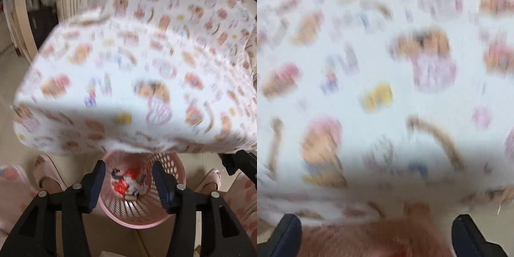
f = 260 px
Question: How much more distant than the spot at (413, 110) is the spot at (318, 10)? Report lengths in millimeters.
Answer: about 89 mm

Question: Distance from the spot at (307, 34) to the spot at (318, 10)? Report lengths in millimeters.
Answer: about 37 mm

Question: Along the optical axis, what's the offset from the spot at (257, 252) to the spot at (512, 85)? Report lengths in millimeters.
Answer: about 45 mm

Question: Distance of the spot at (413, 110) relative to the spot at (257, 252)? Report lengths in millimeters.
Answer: about 96 mm

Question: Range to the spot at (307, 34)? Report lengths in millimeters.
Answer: about 201 mm

